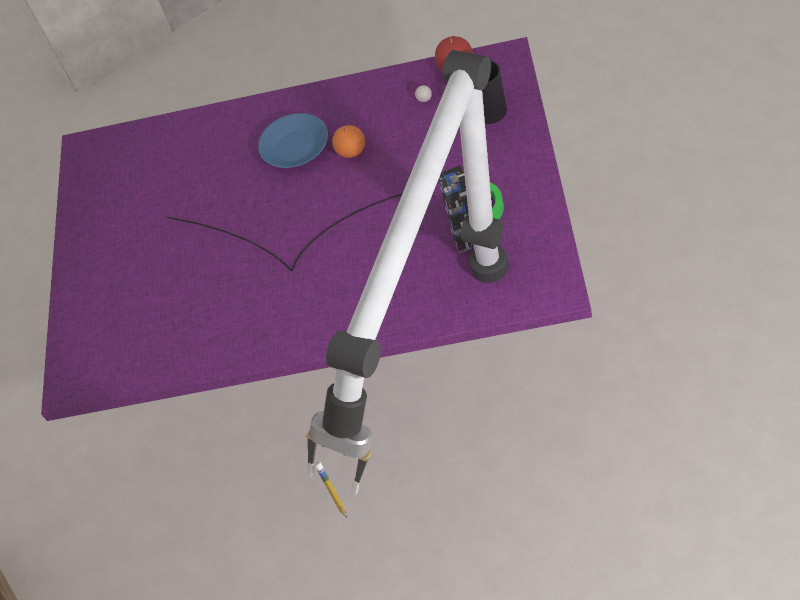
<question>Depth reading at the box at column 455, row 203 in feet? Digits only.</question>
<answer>7</answer>
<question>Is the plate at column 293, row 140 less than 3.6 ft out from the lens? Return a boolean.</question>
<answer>False</answer>
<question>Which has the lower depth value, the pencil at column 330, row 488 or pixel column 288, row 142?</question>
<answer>pencil at column 330, row 488</answer>
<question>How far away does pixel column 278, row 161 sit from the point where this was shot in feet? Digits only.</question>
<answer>8</answer>
